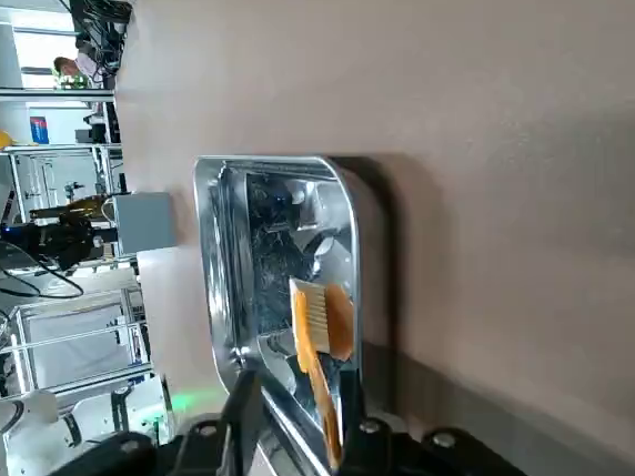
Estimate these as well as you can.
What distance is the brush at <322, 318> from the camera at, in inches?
7.7 in
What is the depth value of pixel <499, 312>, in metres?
0.123 m
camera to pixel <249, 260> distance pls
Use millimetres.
342 mm
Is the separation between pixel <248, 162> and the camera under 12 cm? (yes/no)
no
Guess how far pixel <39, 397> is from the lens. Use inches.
47.7 in
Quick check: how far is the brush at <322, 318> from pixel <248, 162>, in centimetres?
12.6 cm
